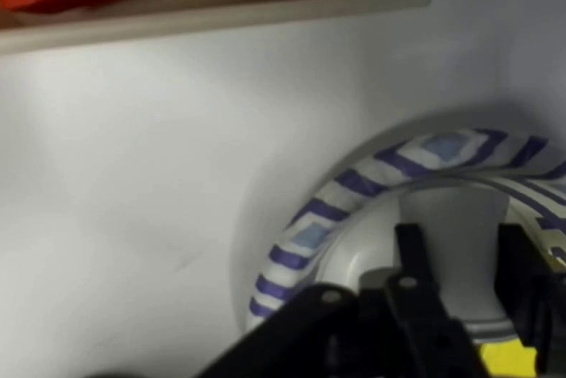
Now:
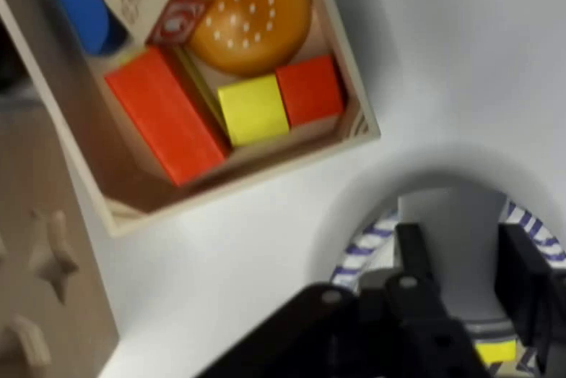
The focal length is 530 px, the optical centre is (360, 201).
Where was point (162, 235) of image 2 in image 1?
out of view
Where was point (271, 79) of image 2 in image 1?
out of view
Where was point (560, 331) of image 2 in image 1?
on the gripper
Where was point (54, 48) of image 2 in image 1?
out of view
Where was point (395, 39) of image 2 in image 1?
out of view
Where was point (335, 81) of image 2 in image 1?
out of view
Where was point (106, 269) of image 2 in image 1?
out of view
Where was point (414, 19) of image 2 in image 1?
out of view
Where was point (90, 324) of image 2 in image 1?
out of view
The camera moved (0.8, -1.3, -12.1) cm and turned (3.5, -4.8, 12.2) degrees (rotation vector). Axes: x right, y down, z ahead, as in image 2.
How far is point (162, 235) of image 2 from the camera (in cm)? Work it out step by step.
Match in image 1: out of view, so can't triangulate
Depth by eye: about 30.5 cm
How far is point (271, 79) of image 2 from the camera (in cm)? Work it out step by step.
Match in image 1: out of view, so can't triangulate
Depth by eye: about 26.2 cm
